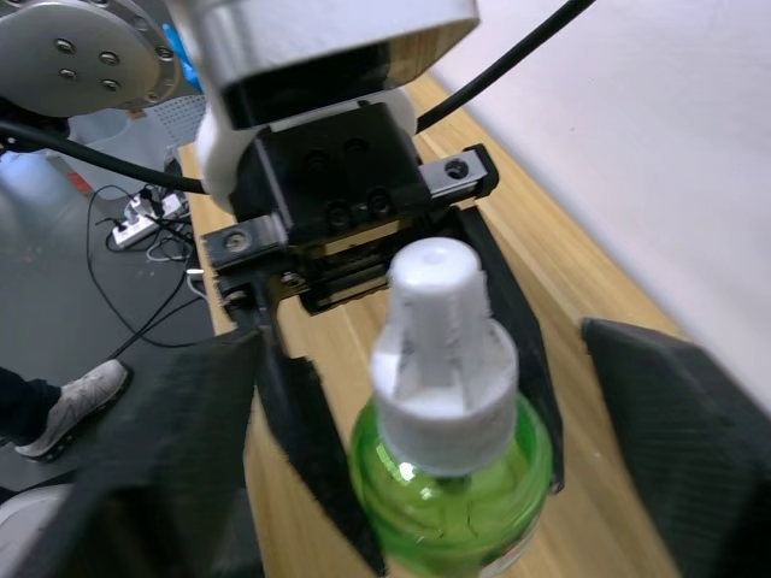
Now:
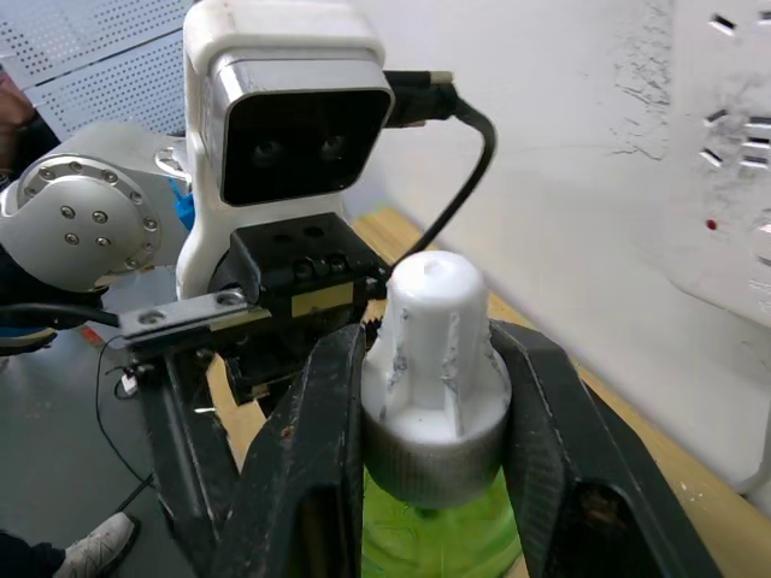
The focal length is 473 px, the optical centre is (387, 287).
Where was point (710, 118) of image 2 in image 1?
out of view
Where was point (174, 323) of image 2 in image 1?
moved
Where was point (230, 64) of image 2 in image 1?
out of view
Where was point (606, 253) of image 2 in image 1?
[694, 130]
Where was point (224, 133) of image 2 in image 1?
moved
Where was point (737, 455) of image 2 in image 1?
out of view
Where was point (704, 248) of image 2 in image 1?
out of view
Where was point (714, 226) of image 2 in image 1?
out of view
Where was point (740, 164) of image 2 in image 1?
out of view
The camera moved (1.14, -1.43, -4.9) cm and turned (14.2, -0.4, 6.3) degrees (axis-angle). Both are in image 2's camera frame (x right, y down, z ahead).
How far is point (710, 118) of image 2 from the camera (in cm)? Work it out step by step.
In image 1: out of view, so can't triangulate
Depth ≈ 14.5 cm
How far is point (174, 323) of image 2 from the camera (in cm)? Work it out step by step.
In image 1: it moved, so can't triangulate
Depth ≈ 11.6 cm
